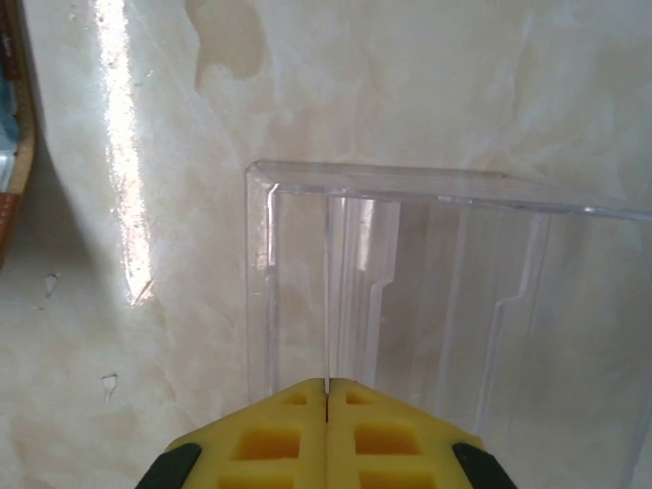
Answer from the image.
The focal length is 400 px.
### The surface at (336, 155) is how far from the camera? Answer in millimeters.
148

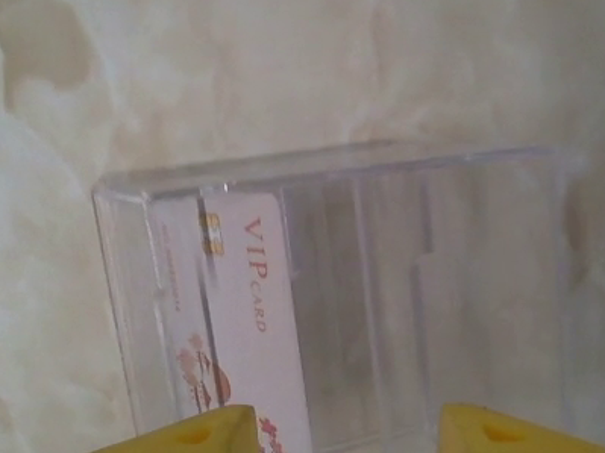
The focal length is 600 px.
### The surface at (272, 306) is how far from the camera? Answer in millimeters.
156

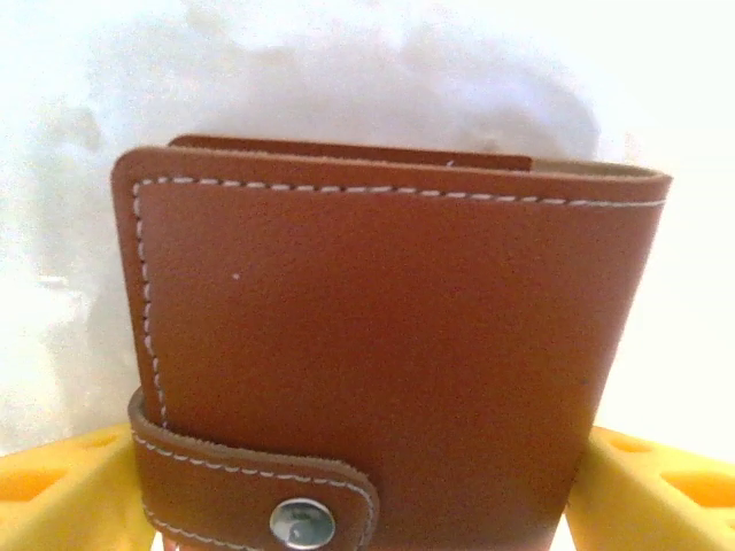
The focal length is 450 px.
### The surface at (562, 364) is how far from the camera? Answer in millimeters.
61

